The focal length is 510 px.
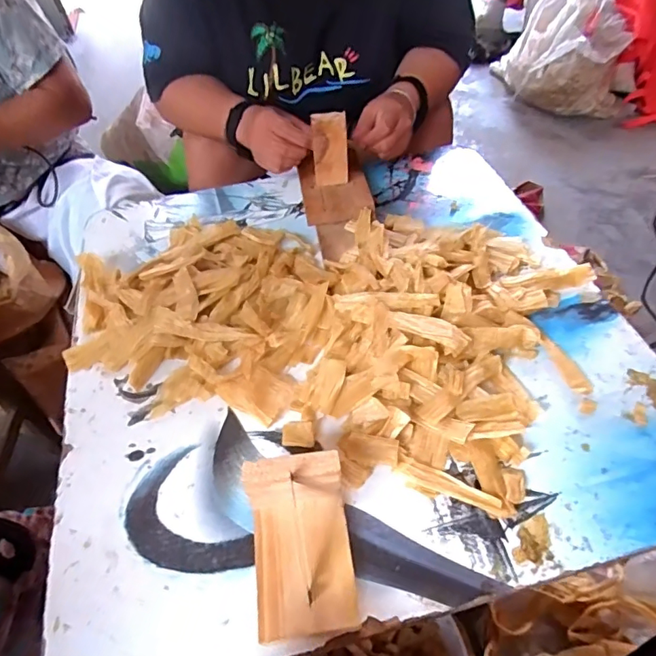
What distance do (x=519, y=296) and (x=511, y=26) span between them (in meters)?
2.32

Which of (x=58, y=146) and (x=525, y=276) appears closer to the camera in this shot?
(x=525, y=276)

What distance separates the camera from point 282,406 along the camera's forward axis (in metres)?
0.48

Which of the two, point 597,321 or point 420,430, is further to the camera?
point 597,321

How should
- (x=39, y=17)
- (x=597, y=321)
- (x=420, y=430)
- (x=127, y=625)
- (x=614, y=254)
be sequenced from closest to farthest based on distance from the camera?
(x=127, y=625)
(x=420, y=430)
(x=597, y=321)
(x=39, y=17)
(x=614, y=254)

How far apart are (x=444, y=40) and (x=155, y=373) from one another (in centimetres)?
70.9

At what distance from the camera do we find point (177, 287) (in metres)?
0.56

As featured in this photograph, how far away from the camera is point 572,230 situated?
140.2 centimetres

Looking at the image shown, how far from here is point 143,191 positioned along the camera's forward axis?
853 mm

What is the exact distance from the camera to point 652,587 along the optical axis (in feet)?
2.63

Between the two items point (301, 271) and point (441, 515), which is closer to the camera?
point (441, 515)

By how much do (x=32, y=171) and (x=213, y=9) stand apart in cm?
45.1

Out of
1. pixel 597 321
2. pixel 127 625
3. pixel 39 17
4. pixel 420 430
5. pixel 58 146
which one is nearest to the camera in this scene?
pixel 127 625

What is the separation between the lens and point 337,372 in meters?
0.48

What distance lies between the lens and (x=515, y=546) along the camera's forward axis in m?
0.40

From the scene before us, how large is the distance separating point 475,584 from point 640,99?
6.380ft

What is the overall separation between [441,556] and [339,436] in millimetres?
132

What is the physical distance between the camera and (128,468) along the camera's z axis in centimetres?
45.9

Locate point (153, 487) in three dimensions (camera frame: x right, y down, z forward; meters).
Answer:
(-0.155, 0.141, 0.448)

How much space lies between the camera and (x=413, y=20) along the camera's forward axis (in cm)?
80.1

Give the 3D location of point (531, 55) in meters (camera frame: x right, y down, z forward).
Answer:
(0.696, -0.933, 1.733)

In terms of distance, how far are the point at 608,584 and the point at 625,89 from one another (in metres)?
1.69

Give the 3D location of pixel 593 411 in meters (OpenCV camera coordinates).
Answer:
(0.249, 0.078, 0.476)
